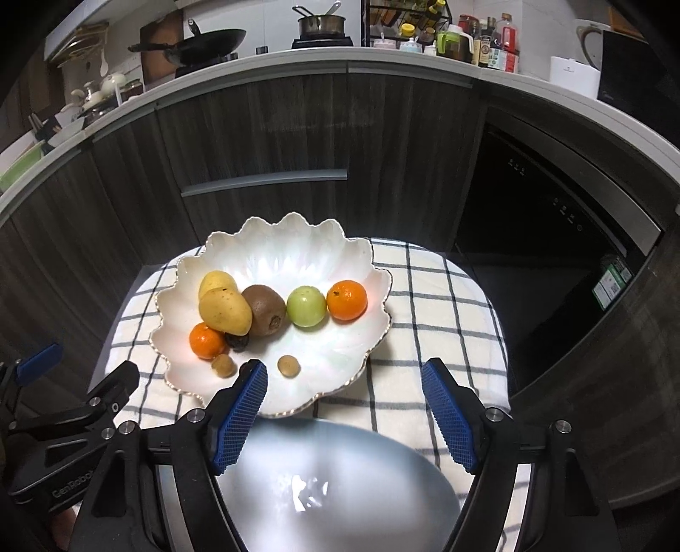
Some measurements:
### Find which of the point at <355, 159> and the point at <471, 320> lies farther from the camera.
Farther: the point at <355, 159>

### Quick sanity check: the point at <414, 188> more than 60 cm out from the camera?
Yep

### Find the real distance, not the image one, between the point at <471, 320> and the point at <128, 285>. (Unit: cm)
Straight line: 129.6 cm.

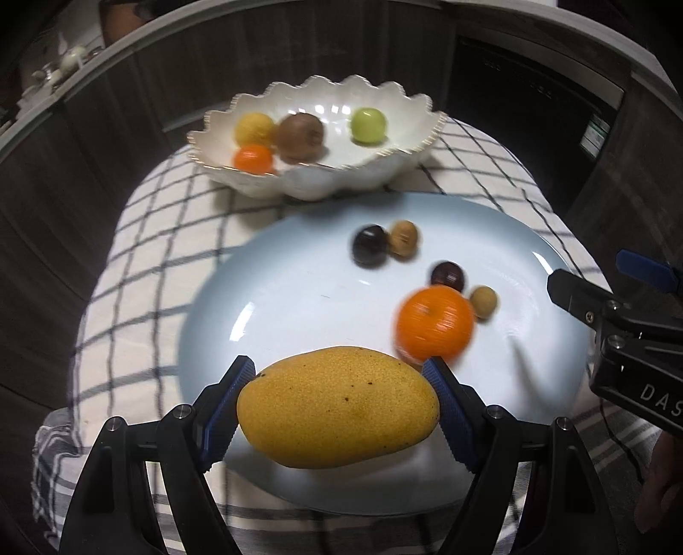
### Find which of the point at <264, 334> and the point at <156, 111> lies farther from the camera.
Farther: the point at <156, 111>

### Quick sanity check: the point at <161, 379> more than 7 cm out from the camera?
Yep

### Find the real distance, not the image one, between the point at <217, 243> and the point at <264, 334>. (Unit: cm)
Straight line: 11.3 cm.

